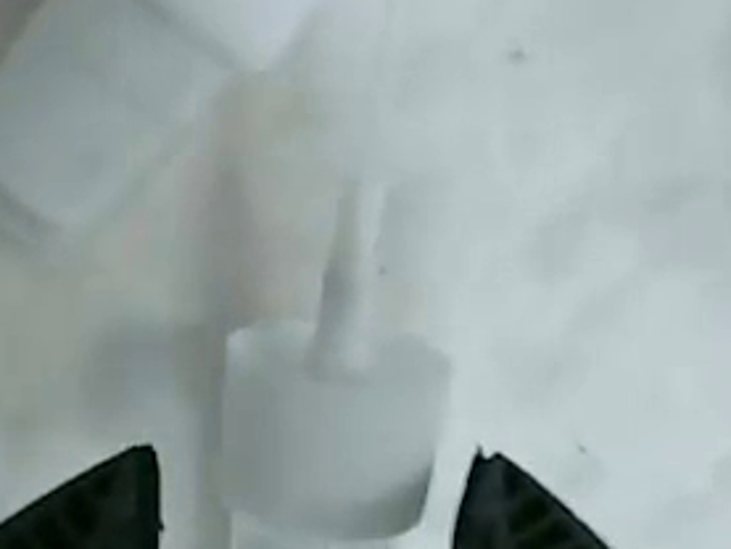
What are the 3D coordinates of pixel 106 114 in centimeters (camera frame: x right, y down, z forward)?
(-2.8, -1.7, 12.8)

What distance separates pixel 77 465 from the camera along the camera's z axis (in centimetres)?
13.6

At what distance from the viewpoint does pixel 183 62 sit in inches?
5.04

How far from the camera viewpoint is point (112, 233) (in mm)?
133

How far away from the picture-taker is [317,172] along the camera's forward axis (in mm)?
138

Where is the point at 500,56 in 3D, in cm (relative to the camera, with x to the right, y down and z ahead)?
(1.5, -2.5, 14.1)

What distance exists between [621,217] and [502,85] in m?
0.022

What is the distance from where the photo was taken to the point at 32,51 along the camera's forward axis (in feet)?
0.415

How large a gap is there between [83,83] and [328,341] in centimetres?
3.8

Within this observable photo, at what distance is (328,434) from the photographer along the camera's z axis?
124 millimetres

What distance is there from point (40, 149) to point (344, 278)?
0.119 feet

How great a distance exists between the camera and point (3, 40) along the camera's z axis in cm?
12.8

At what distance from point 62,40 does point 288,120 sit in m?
0.027

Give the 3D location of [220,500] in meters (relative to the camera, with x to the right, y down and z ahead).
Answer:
(-0.017, 0.027, 0.140)

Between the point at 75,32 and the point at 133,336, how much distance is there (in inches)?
1.34

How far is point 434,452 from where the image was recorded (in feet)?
0.436

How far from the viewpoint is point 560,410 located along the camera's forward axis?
148 mm
